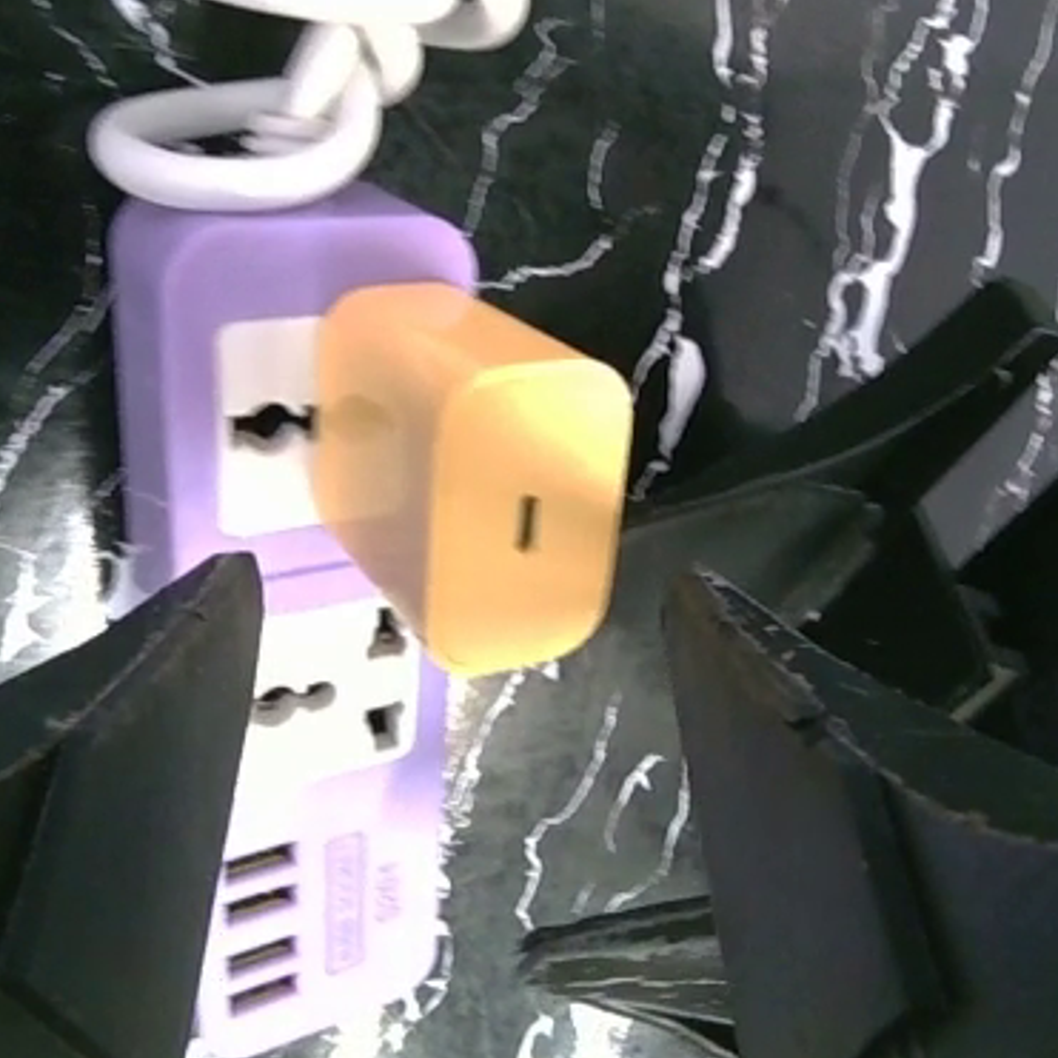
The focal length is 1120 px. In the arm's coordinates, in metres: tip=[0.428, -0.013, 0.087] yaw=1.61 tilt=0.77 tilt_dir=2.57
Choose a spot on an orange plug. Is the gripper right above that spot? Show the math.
Orange plug: at (474, 477)
Going straight down, the gripper lands at: (277, 454)
Gap right in the picture ~ -0.003 m
Gap up in the picture ~ 0.019 m, ignoring height (the point only appears below the landing spot because of the viewpoint)
Picture right, in the arm's axes = (cos(yaw), sin(yaw)) = (cos(1.61), sin(1.61)) = (-0.039, 0.999)
Picture up, in the arm's axes = (-sin(yaw), cos(yaw)) = (-0.999, -0.039)
Move = gap right * picture right + gap up * picture up = -0.003 * (-0.039, 0.999) + 0.019 * (-0.999, -0.039) = (-0.019, -0.004) m
Target = tip + move = (0.428, -0.013) + (-0.019, -0.004) = (0.409, -0.017) m
Length of the move = sqrt((-0.019)**2 + (-0.004)**2) = 0.019 m
Lined up (within 0.02 m)? 0.019 < 0.02, so yes
